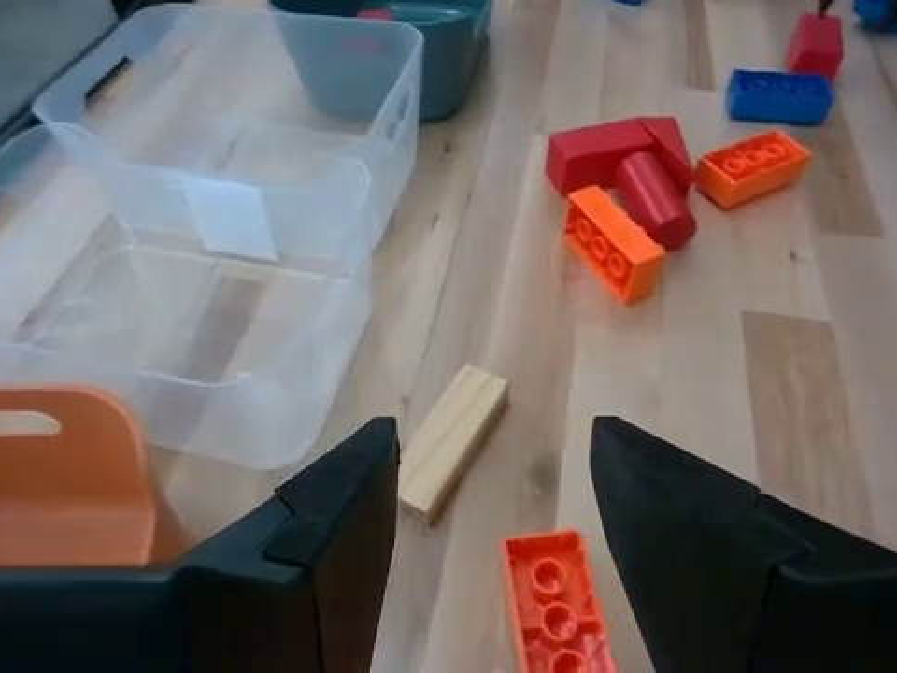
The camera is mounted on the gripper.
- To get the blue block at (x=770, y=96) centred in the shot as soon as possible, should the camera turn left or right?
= right
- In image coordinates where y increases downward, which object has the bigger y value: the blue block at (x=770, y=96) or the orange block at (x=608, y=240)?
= the orange block
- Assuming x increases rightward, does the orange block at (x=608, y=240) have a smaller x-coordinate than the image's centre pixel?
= no
